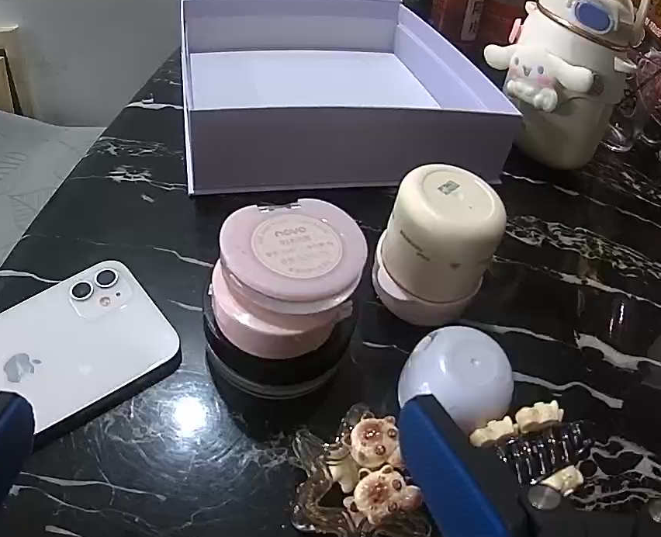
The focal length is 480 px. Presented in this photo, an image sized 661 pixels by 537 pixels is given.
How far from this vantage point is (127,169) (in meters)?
0.289

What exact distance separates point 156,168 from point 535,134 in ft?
0.944

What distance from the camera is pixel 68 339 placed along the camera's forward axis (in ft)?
0.630

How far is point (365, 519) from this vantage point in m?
0.144

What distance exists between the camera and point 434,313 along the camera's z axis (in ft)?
0.752

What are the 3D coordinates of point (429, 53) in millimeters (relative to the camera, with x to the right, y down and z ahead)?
(99, -192, 400)

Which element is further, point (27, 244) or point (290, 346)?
point (27, 244)

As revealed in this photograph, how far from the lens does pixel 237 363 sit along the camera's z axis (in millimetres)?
185

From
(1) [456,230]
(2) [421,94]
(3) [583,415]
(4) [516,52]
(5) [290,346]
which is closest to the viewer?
(5) [290,346]

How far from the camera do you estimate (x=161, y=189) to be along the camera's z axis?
28.0 centimetres

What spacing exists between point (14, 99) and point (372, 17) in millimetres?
762

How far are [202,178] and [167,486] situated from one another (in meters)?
0.176

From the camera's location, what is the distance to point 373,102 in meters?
0.386

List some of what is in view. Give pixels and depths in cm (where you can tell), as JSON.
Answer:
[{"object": "black jar", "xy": [272, 368], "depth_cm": 18.2}, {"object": "pink compact", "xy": [295, 250], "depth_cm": 17.3}, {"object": "clear star dish", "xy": [358, 506]}, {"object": "open lavender box", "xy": [350, 141], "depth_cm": 28.1}, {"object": "white dome", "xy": [458, 374], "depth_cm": 18.5}, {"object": "upturned cream cup", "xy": [443, 226], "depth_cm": 19.9}]

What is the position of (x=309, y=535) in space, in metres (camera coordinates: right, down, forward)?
(-0.003, 0.104, 0.166)

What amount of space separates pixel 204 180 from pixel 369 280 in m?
0.113

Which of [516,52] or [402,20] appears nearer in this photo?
[516,52]

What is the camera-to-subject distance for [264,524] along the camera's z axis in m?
0.166
